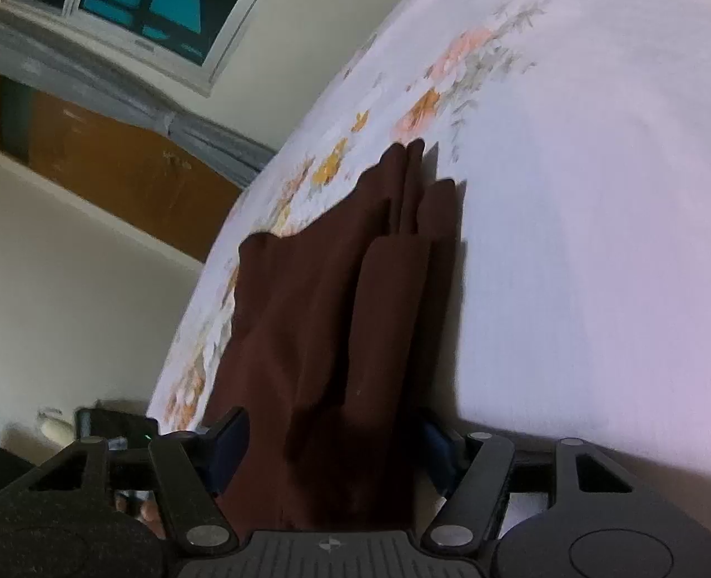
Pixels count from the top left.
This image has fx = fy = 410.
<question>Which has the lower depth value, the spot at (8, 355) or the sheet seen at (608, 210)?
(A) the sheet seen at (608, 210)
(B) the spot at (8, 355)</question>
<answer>A</answer>
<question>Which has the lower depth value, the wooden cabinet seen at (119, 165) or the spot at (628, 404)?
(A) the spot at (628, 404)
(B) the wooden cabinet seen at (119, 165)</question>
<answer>A</answer>
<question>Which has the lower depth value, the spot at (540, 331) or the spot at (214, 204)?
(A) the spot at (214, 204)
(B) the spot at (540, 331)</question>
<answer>B</answer>
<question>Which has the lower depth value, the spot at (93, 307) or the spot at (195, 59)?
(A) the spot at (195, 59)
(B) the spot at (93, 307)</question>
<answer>A</answer>
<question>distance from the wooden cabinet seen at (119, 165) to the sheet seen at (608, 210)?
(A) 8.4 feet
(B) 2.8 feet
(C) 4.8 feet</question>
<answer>A</answer>
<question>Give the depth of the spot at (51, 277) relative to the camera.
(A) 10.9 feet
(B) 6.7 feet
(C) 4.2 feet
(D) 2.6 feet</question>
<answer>B</answer>
